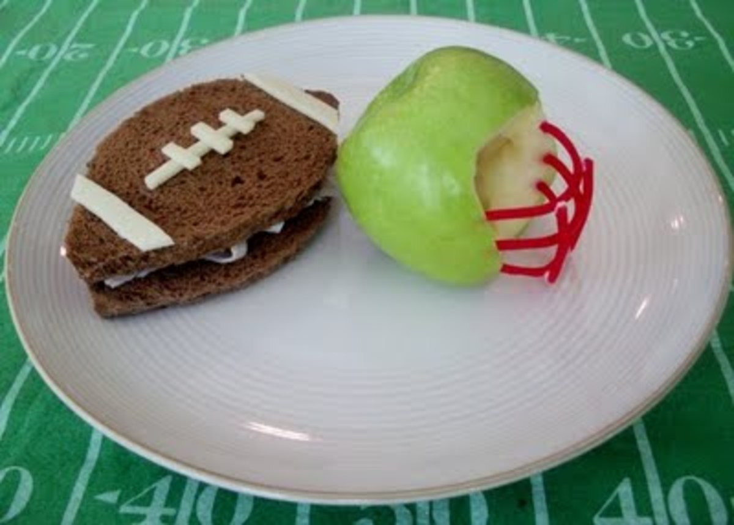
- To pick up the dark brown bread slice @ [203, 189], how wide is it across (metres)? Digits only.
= 0.062
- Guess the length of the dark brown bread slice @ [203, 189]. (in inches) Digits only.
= 4.5
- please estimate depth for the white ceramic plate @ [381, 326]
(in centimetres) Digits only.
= 41.1
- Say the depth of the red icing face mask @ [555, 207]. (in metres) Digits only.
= 0.416
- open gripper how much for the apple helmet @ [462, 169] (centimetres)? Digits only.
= 8.0
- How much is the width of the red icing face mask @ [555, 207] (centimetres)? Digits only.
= 3.5
